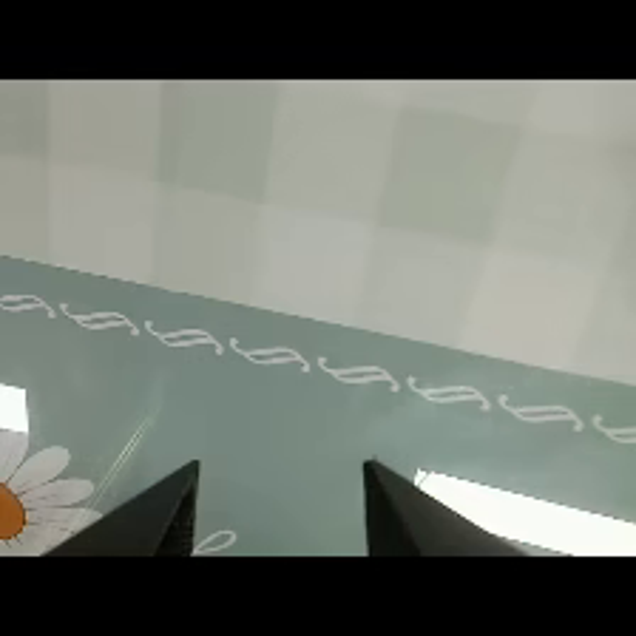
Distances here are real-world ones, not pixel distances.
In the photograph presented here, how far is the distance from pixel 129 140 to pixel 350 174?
0.083m

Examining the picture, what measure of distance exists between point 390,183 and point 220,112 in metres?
0.066

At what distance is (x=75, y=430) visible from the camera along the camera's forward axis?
30.7 centimetres

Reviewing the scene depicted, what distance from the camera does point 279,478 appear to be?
29.7cm

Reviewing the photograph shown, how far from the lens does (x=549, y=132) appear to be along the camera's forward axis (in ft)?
0.710

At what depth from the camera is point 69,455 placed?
0.314 meters

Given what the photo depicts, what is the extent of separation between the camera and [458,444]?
0.892 feet

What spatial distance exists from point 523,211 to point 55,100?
174 millimetres

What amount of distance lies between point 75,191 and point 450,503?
20.4cm

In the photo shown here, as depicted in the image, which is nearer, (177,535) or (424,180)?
(177,535)

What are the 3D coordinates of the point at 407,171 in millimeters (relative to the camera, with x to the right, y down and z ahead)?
(46, -64, 230)

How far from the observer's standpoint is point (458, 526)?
0.146 meters

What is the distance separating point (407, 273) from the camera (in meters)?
0.246

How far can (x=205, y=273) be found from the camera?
261 mm

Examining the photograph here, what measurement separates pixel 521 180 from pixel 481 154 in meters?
0.016

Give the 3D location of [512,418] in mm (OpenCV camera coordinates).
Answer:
(95, 26, 262)

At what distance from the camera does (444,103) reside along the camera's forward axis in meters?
0.218

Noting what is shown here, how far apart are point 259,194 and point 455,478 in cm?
14.5

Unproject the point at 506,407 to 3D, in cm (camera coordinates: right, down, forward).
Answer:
(9.2, 2.1, 26.1)

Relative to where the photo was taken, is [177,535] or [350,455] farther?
[350,455]
